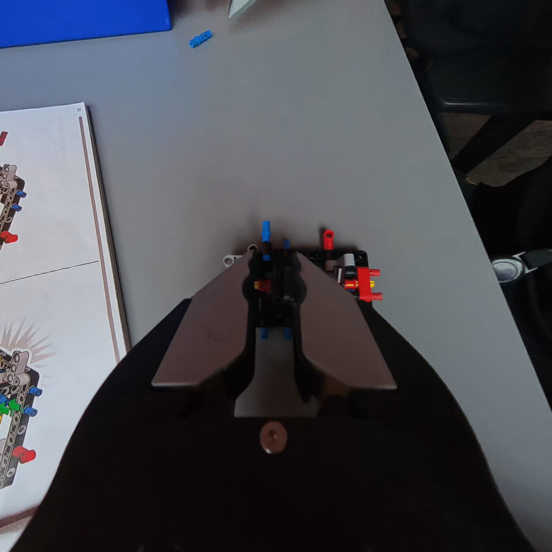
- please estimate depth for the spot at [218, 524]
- 3.9 centimetres
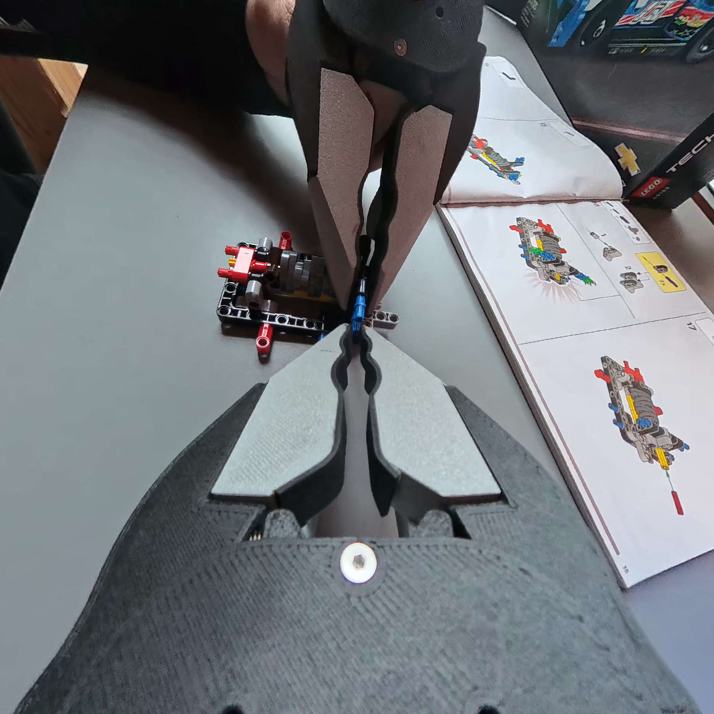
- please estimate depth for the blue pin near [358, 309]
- 15.1 centimetres
